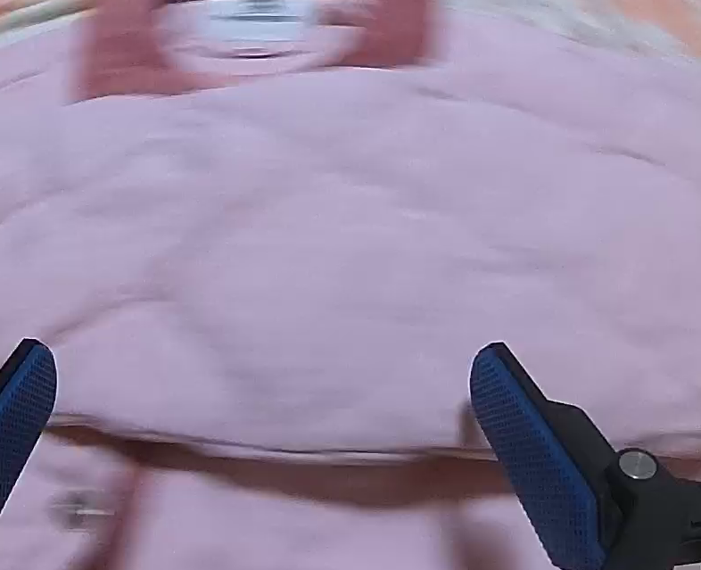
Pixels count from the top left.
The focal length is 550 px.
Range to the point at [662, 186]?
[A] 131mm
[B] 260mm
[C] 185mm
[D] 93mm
C

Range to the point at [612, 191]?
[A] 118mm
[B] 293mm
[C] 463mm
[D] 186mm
D

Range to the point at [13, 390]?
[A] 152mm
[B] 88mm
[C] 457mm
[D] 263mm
B

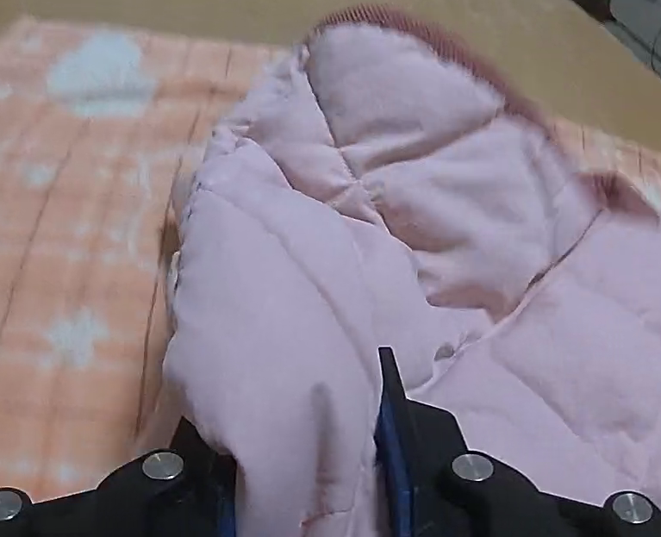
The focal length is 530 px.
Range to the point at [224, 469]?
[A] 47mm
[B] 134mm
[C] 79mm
C

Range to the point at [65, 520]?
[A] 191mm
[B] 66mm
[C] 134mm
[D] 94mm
B

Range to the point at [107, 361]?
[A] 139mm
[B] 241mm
B

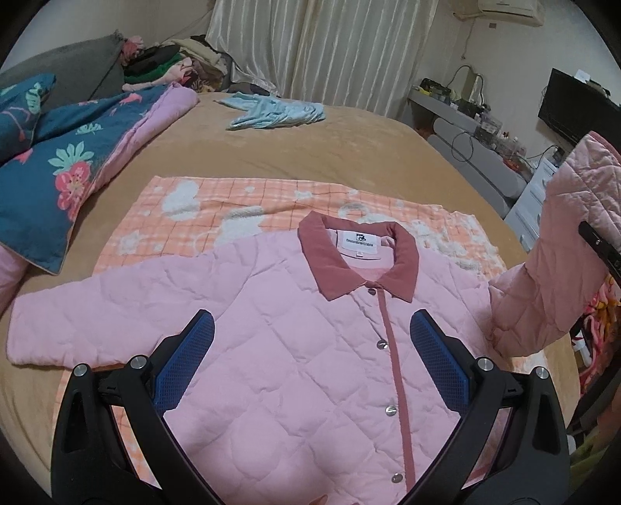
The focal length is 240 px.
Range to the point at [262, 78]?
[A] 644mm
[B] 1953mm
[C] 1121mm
B

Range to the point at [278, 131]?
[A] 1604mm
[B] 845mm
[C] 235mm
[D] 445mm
B

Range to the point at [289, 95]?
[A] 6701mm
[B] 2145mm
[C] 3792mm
B

